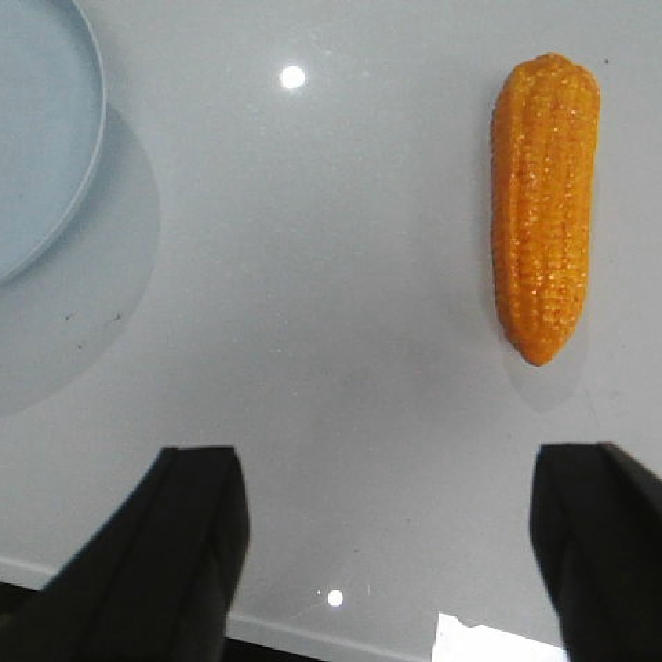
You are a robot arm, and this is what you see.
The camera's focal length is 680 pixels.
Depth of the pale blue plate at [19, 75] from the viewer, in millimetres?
It's roughly 347 millimetres from the lens.
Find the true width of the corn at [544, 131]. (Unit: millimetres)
Roughly 41 millimetres.
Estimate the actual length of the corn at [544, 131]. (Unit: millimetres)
I make the corn at [544, 131] about 135 millimetres.
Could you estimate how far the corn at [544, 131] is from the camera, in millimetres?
Approximately 291 millimetres.
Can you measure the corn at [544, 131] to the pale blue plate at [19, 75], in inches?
Around 10.3 inches.
